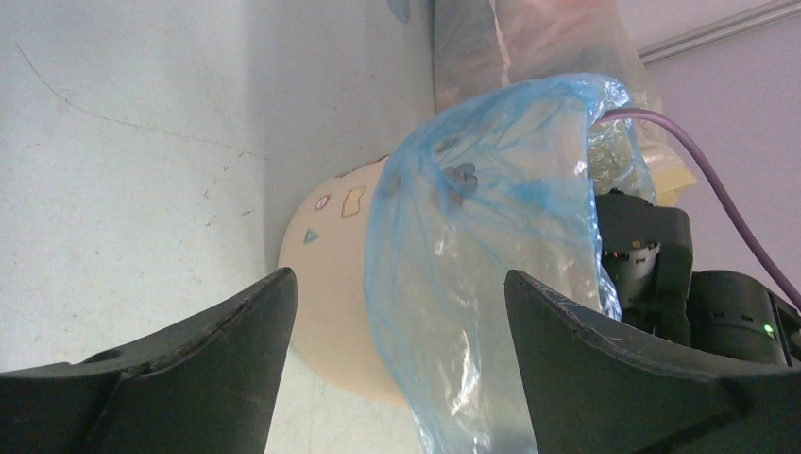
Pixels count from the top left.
> Moving forward 60 cm along where it's aimed, does the hand stay short of the trash bag near <507, 42>? Answer in JSON.
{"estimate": false}
> How far is the trash bag near <507, 42> displaced sideways from the gripper fingers? (Unit: centimeters) Answer in JSON. Count right as positive.
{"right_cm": 13.0}
